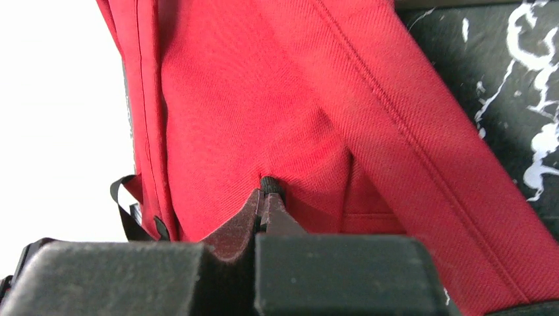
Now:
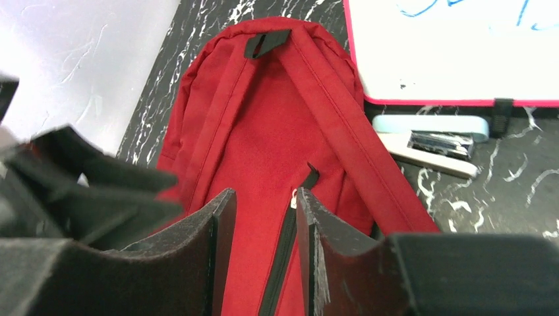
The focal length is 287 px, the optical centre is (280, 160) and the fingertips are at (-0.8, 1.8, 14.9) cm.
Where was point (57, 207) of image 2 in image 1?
out of view
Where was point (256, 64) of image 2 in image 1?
out of view
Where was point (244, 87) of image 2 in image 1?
out of view
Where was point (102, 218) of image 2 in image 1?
out of view
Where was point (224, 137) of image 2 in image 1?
[154, 82]
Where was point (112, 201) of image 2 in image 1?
out of view
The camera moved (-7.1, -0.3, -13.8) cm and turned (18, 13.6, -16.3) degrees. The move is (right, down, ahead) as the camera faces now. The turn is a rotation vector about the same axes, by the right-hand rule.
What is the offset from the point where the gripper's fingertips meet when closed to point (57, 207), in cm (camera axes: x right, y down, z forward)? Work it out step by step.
Same point in image 1: out of view, so can't triangulate
Depth by eye ~ 19.7 cm
Right of the camera ~ -15.5 cm
Down from the camera ~ 3.2 cm
Offset = (right, down, depth) - fingertips = (-15.5, 3.2, 19.7) - (-0.8, 1.8, 14.9) = (-14.7, 1.4, 4.8) cm
Would the fingertips close on that exact spot? no
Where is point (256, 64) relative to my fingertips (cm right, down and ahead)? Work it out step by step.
Same point in image 1: out of view, so can't triangulate
Depth by eye ~ 34.6 cm
Right of the camera = (x - centre x) * depth / focal length = (256 - 280) * 34.6 / 287 = -2.9 cm
Down from the camera = (y - centre y) * depth / focal length = (64 - 160) * 34.6 / 287 = -11.6 cm
Offset = (right, down, depth) - fingertips = (-2.9, -11.6, 34.6) - (-0.8, 1.8, 14.9) = (-2.1, -13.4, 19.7) cm
Would the fingertips close on that exact spot? no
